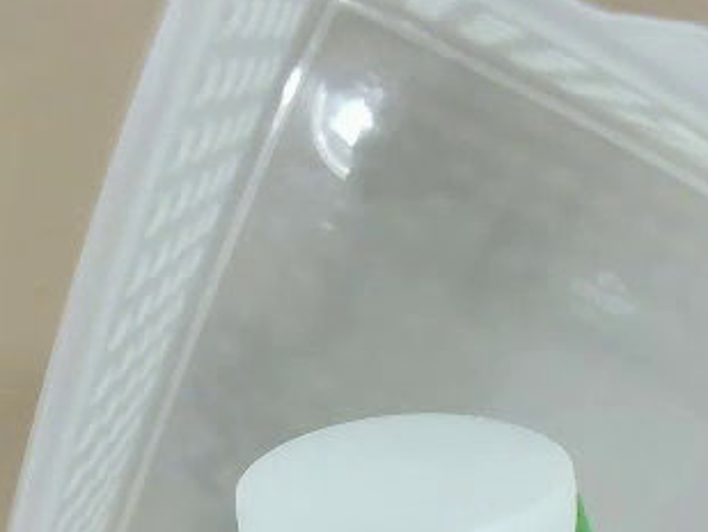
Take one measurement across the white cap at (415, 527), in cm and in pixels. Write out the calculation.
Real size ≈ 4.9 cm
Edges: (239, 527), (573, 527)
Apparent size = 573 - 239 = 334 px
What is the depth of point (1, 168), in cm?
19.3
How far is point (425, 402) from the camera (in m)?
0.218
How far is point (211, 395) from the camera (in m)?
0.218
